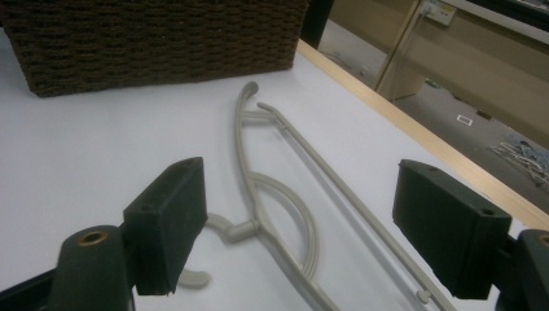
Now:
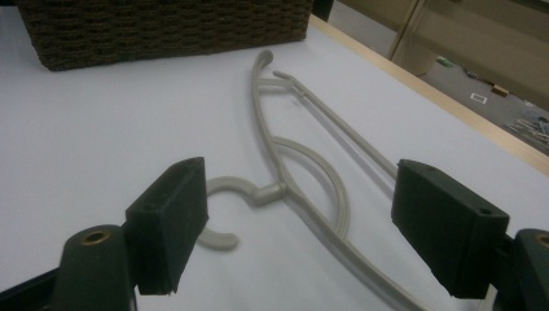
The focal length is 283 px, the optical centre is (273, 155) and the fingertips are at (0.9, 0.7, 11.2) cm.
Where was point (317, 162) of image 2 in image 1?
[292, 199]
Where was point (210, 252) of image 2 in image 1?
[182, 289]
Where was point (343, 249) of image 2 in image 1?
[310, 290]
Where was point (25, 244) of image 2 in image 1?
out of view
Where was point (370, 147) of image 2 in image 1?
[345, 184]
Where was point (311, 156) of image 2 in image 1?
[286, 193]
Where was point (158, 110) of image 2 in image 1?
[142, 140]
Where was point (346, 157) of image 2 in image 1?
[321, 194]
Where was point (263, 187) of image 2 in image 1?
[238, 224]
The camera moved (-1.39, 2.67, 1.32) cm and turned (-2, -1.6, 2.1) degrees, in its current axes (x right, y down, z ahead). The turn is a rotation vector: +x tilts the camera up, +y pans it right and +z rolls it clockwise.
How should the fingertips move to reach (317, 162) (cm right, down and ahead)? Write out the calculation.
Same point in image 1: (292, 199)
Lens distortion: small
Corrected for the turn = (292, 199) rotated by (2, 1.6, -2.1) degrees = (301, 188)
Disparity in y = 188 - 162 = 26 px
Pixels from centre = 188 - 155 = 33 px
Depth = (focal length * move down - pixels from centre * move ahead) / disparity = (283 * 2.67 - 33 * 1.32) / 26 = (755.61 - 43.56) / 26 = 712.05 / 26 = 27.4 cm
Right of the camera = (x - centre x) * depth / focal length = (317 - 273) * 27.4 / 283 = 4.3 cm
Down from the camera = (y - centre y) * depth / focal length = (162 - 155) * 27.4 / 283 = 0.7 cm
Offset = (right, down, depth) - fingertips = (4.3, 0.7, 27.4) - (0.9, 0.7, 11.2) = (3.4, 0.0, 16.2) cm
Would closing now pinch that exact spot? no
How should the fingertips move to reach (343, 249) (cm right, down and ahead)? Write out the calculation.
Same point in image 1: (310, 290)
Lens distortion: small
Corrected for the turn = (310, 290) rotated by (2, 1.6, -2.1) degrees = (322, 277)
Disparity in y = 277 - 249 = 28 px
Pixels from centre = 277 - 155 = 122 px
Depth = (focal length * move down - pixels from centre * move ahead) / disparity = (283 * 2.67 - 122 * 1.32) / 28 = (755.61 - 161.04) / 28 = 594.57 / 28 = 21.2 cm
Right of the camera = (x - centre x) * depth / focal length = (343 - 273) * 21.2 / 283 = 5.2 cm
Down from the camera = (y - centre y) * depth / focal length = (249 - 155) * 21.2 / 283 = 7.0 cm
Offset = (right, down, depth) - fingertips = (5.2, 7.0, 21.2) - (0.9, 0.7, 11.2) = (4.3, 6.3, 10.0) cm
Would closing now pinch that exact spot? no
